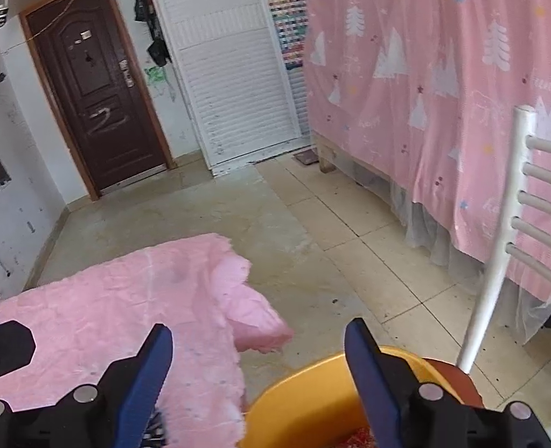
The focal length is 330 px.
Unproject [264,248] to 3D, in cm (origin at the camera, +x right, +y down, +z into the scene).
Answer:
(-5.3, 11.9, 162.9)

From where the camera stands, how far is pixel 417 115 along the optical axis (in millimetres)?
1156

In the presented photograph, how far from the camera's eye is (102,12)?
7.043ft

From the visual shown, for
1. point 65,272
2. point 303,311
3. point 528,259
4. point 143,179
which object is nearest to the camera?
point 528,259

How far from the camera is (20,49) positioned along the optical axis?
6.392 feet

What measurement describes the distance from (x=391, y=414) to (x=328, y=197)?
1.850 m

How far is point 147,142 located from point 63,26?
141.0 cm

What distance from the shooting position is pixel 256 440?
30.0 cm

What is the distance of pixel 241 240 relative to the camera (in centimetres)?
172.8

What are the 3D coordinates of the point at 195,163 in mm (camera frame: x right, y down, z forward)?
(-724, -560, 2921)

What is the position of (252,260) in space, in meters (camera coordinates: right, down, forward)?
(-0.110, 0.174, 1.566)

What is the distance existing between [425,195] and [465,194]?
0.706 ft

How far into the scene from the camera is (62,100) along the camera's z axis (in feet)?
7.788

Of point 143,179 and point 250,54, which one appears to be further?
point 143,179

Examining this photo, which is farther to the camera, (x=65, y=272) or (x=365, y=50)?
(x=65, y=272)

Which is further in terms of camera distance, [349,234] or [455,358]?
[349,234]

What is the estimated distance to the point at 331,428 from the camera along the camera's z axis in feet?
1.266

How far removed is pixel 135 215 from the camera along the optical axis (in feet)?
7.584

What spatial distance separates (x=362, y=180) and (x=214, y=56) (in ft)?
4.549

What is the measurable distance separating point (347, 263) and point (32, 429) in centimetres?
140.7

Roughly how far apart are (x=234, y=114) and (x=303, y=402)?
232.3cm

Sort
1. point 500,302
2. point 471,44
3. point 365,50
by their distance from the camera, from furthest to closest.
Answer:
1. point 365,50
2. point 500,302
3. point 471,44

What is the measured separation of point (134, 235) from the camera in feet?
6.737
